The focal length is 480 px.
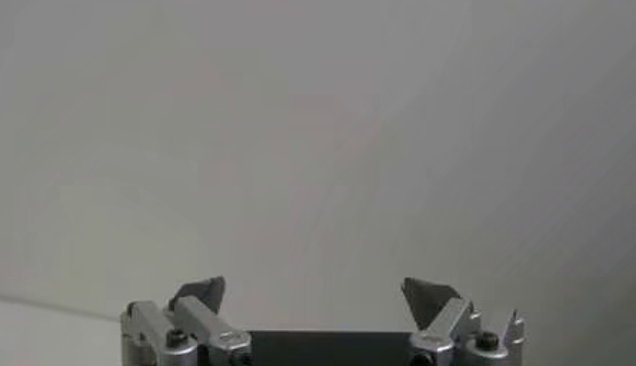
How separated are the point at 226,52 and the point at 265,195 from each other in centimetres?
15.4

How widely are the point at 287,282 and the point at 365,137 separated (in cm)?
17.4

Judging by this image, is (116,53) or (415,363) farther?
(116,53)

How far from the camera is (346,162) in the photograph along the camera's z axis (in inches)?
19.26

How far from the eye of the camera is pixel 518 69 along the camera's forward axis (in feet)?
1.532

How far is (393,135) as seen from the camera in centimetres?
48.3

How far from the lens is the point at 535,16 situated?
45.9 centimetres

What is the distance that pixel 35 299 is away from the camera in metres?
0.538

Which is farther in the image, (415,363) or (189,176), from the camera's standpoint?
(189,176)

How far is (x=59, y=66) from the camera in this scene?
1.664ft

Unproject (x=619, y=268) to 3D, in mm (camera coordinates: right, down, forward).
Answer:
(303, 86, 490)

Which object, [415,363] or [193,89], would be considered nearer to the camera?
[415,363]

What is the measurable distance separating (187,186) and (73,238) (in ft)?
0.492

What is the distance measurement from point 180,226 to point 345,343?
1.259ft

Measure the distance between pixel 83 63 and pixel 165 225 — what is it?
198 mm

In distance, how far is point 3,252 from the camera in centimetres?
53.3

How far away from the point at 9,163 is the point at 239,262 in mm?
287

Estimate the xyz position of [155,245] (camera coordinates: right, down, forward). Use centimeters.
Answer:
(-18.1, 6.9, 51.5)

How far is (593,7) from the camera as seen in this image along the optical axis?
45.6 cm

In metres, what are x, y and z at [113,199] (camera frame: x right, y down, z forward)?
(-0.227, 0.018, 0.513)

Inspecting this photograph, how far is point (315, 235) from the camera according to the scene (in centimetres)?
50.2
